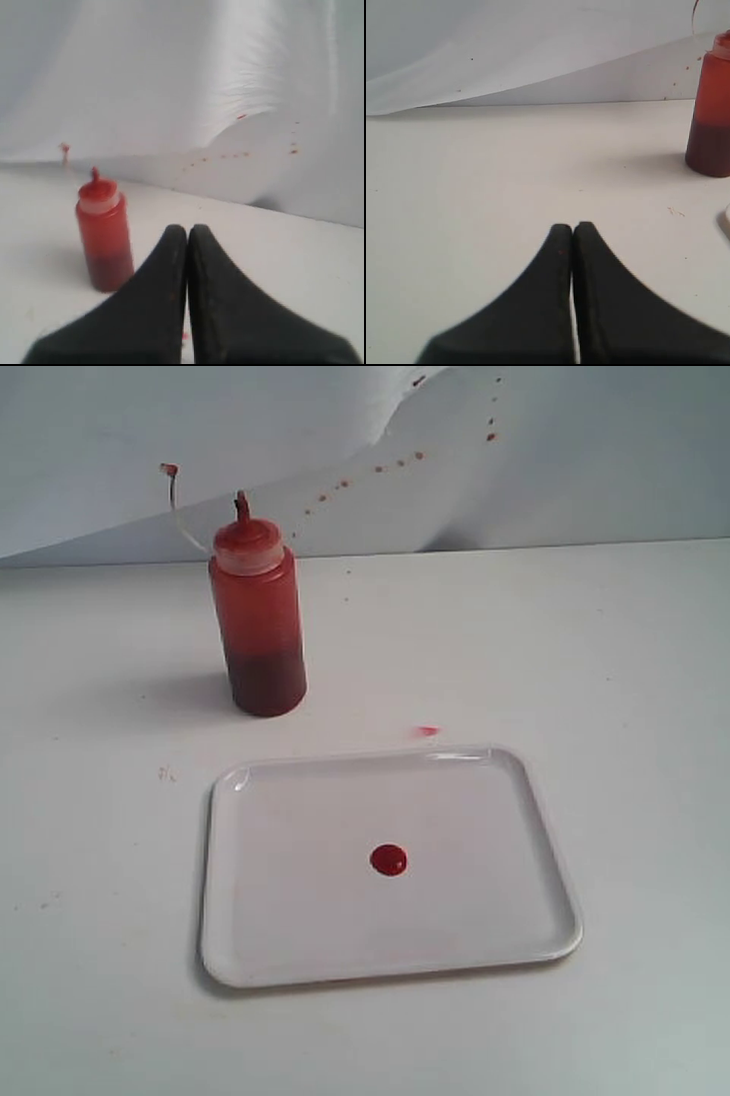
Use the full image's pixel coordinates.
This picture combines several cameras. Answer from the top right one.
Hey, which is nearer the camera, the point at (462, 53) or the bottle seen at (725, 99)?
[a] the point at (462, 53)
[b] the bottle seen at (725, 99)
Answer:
b
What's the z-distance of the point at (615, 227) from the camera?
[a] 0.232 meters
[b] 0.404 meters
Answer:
b
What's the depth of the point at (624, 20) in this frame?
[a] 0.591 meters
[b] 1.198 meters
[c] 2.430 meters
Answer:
a
